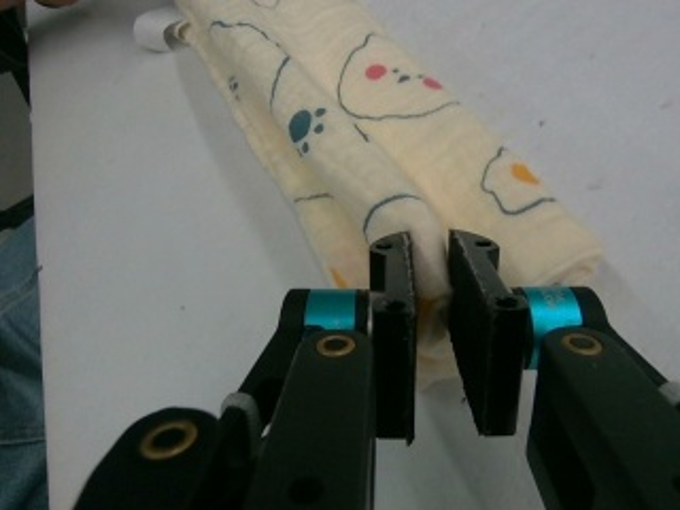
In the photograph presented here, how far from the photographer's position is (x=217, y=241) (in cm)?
18.2

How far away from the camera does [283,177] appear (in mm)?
178

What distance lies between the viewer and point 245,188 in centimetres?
19.1

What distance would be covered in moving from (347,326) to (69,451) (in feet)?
0.425

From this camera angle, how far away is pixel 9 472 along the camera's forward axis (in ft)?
0.883

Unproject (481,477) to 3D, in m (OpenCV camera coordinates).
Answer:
(0.033, 0.052, 0.105)

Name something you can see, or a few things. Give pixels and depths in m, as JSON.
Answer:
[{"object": "cloth", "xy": [398, 117], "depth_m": 0.168}, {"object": "small white tag", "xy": [156, 30], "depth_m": 0.284}]

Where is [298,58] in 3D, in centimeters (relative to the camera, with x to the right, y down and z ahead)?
(-1.7, -8.5, 20.1)

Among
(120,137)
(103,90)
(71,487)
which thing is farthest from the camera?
(103,90)

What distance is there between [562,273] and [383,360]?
1.95 inches

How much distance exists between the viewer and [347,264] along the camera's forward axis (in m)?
0.135

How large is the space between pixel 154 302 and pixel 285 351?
11.9 cm

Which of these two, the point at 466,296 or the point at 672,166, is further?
the point at 672,166

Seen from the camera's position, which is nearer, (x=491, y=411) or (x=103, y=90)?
(x=491, y=411)

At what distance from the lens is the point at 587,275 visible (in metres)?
0.111

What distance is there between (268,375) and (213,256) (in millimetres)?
115

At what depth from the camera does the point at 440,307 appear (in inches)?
3.83

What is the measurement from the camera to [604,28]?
16.3cm
